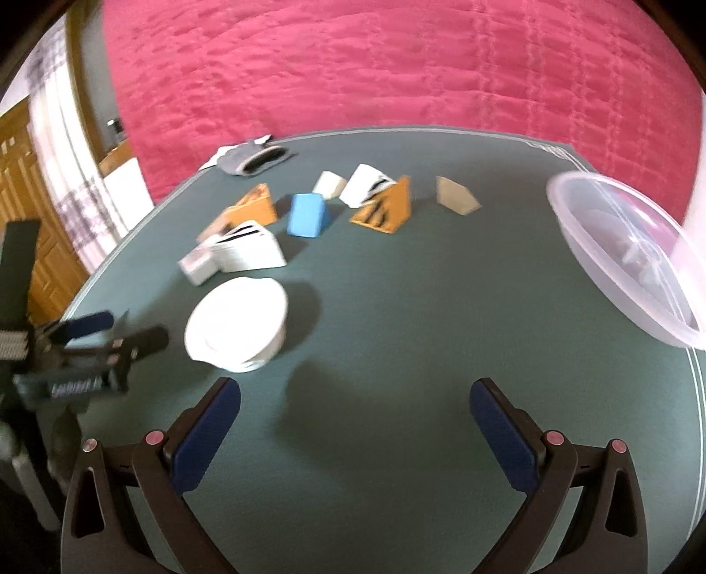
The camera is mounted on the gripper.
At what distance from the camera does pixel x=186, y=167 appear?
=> 60.1 cm
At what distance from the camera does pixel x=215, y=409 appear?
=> 8.4 cm
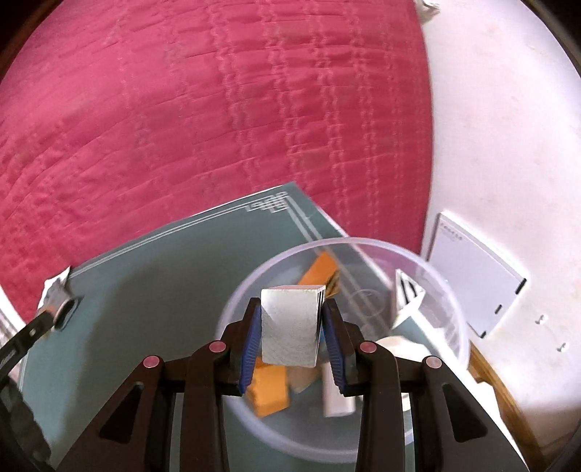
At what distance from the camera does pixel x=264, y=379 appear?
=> 14.5 cm
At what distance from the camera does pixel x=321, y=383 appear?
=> 16.5 cm
